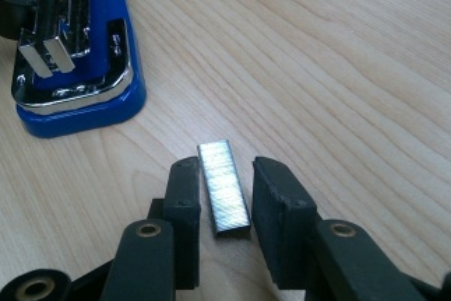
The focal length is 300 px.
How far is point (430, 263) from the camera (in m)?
0.100
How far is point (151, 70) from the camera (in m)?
0.152
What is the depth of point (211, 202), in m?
0.101
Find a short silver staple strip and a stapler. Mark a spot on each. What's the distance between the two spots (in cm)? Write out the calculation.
Short silver staple strip: pixel (222, 185), depth: about 10.0 cm
Stapler: pixel (77, 87), depth: about 12.7 cm
Offset across the image: about 7.1 cm
Depth offset = 12.7 - 10.0 = 2.7 cm
Distance = sqrt(offset across the image^2 + depth offset^2) = sqrt(7.1^2 + 2.7^2) = 7.6 cm
